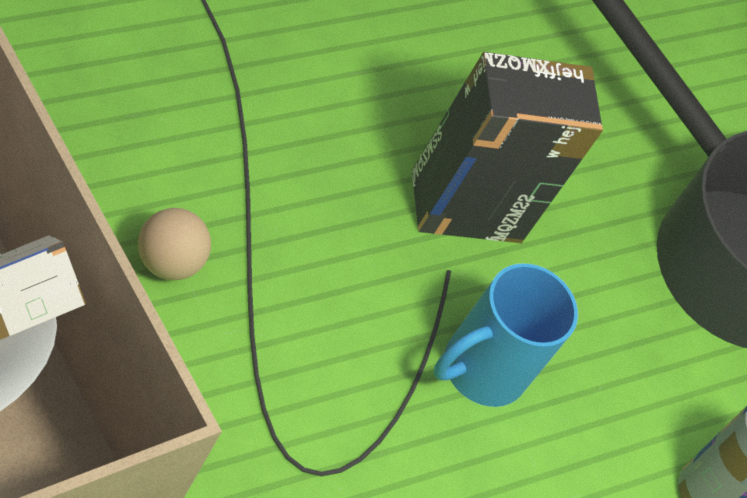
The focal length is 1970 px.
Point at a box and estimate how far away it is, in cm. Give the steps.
Location: (506, 148)
Edge pixels: (446, 114), (563, 184)
Apparent span = √((563 - 446)² + (184 - 114)²) = 136 px
Real span ≈ 11.2 cm
Distance from the camera = focal length · real span / apparent span = 1970 · 11.2 / 136 = 162.2 cm
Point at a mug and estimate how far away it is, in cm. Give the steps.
Location: (500, 353)
Edge pixels: (467, 397), (555, 274)
Apparent span = √((555 - 467)² + (397 - 274)²) = 151 px
Real span ≈ 12.4 cm
Distance from the camera = focal length · real span / apparent span = 1970 · 12.4 / 151 = 161.8 cm
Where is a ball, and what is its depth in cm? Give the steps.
Location: (174, 243)
Edge pixels: (138, 244), (210, 244)
Apparent span = 210 - 138 = 72 px
Real span ≈ 5.5 cm
Distance from the camera = focal length · real span / apparent span = 1970 · 5.5 / 72 = 150.5 cm
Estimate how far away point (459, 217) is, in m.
1.639
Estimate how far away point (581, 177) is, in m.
1.744
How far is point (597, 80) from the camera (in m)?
1.812
